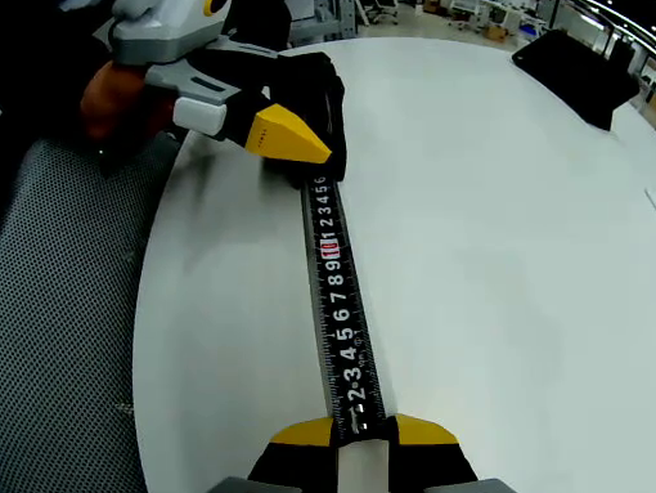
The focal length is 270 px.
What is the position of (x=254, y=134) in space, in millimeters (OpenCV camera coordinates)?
(-45, -68, 150)

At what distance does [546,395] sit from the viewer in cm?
10.1

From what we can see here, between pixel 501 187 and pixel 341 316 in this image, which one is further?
pixel 501 187

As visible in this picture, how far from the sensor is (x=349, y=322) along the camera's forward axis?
0.12m

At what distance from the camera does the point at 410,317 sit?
0.455 ft

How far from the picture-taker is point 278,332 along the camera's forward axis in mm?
145

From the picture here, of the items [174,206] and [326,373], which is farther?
[174,206]

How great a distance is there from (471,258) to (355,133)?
143mm

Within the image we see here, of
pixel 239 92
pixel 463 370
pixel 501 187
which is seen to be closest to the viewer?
pixel 463 370

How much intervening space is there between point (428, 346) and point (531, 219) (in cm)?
12.8

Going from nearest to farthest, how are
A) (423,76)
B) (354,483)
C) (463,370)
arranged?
(354,483) < (463,370) < (423,76)

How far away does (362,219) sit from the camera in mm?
175

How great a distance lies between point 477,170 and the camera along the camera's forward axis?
0.618ft

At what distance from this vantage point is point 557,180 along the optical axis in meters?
0.18

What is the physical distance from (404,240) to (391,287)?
3.3 centimetres

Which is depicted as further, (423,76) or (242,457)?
(423,76)

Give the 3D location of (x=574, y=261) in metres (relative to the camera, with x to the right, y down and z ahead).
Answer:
(0.178, 0.004, 0.139)

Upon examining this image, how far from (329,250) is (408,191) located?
0.08 m

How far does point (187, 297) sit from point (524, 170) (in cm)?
28.3

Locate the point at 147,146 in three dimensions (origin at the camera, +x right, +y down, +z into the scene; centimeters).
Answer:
(-21.5, -12.4, 25.5)

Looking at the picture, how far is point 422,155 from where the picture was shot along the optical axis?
0.20m

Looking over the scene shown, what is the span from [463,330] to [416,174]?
117 mm

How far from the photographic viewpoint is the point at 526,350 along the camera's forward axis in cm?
11.7
